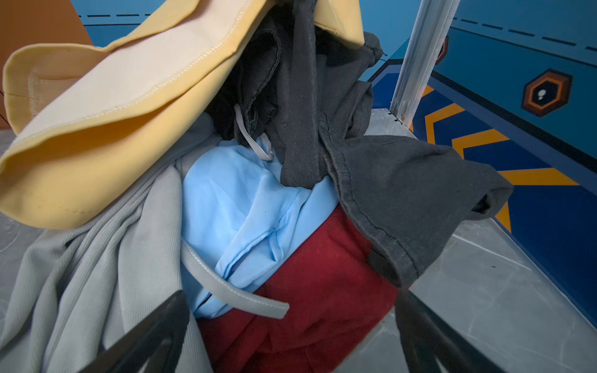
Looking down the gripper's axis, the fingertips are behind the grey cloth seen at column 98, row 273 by 26 millimetres.
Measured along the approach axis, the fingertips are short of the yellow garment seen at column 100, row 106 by 85 millimetres.
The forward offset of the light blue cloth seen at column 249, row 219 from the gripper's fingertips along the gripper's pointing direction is 55 millimetres.
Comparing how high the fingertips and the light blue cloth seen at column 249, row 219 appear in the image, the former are lower.
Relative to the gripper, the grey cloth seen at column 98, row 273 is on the left.
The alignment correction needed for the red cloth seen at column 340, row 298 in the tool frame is 37 millimetres right and 50 millimetres down.
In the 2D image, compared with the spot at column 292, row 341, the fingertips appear higher.
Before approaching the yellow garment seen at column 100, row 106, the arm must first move 126 millimetres left and 66 millimetres up.
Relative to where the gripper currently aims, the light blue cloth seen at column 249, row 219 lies 27 millimetres left and 1 millimetre up.
